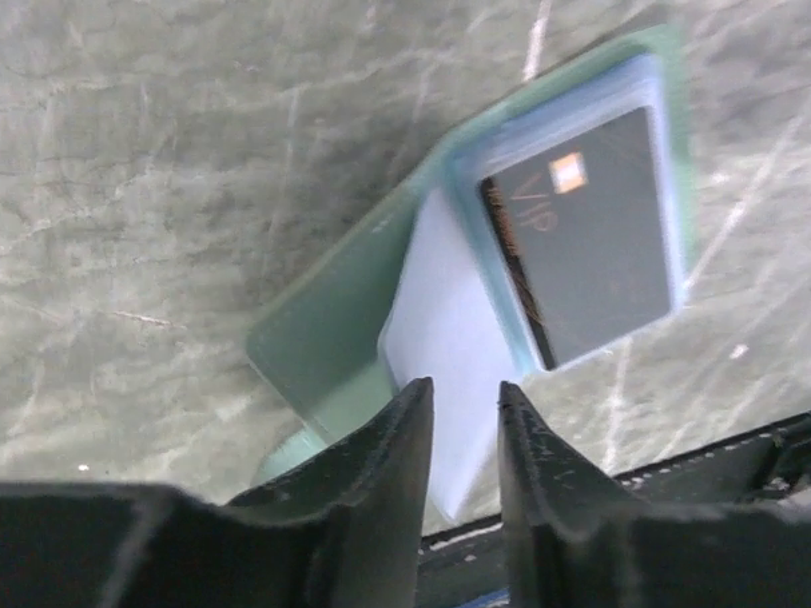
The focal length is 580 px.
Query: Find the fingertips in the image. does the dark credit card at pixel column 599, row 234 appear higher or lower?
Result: Higher.
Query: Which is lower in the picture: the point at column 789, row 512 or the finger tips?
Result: The point at column 789, row 512.
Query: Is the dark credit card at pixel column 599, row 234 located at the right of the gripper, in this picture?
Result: Yes.
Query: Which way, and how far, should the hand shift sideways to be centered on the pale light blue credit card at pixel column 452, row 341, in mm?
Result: 5 mm left.
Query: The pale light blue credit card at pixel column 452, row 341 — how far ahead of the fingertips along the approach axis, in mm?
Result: Around 27 mm.
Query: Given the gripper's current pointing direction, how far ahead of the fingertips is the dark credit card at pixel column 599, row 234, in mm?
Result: Around 57 mm.
